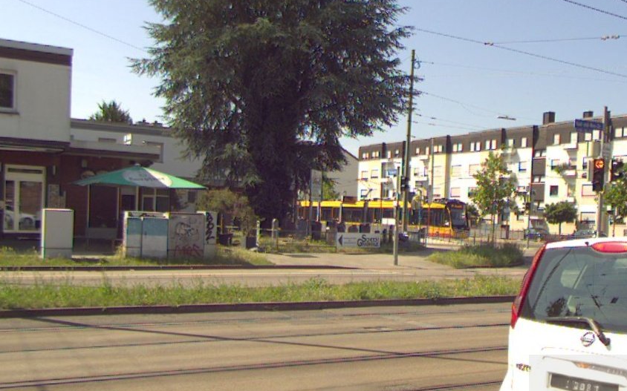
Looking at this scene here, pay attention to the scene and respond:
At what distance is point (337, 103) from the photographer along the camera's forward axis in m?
37.8

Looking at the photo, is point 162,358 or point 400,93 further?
point 400,93

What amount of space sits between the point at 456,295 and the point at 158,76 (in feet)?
93.8

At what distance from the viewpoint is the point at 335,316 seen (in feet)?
35.1

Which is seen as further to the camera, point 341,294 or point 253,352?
point 341,294

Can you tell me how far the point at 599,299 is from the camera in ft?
13.8

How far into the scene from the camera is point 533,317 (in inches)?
157

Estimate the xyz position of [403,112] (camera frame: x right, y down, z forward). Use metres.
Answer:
(5.57, -4.90, 45.48)

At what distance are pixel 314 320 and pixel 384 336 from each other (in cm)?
151

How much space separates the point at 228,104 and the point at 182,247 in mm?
19909

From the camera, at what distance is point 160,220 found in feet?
74.5

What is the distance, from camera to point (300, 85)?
41088 millimetres

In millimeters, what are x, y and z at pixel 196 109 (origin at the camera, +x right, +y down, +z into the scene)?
(-5859, -4116, 37030)

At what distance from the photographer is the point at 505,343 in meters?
4.17

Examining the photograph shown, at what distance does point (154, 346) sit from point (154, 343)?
0.10m

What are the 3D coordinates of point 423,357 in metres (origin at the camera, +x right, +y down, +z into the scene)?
(1.20, 1.70, 7.87)

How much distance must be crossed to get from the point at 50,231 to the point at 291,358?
15.7 m

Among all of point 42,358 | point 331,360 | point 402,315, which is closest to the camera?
point 42,358

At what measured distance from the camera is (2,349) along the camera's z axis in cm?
744

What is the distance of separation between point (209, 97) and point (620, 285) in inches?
1546

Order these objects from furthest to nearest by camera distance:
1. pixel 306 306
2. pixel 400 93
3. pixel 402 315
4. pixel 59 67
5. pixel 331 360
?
pixel 400 93, pixel 59 67, pixel 306 306, pixel 402 315, pixel 331 360

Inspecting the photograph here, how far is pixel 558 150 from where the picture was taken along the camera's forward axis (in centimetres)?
7961

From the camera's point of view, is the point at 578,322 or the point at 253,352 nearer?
the point at 578,322
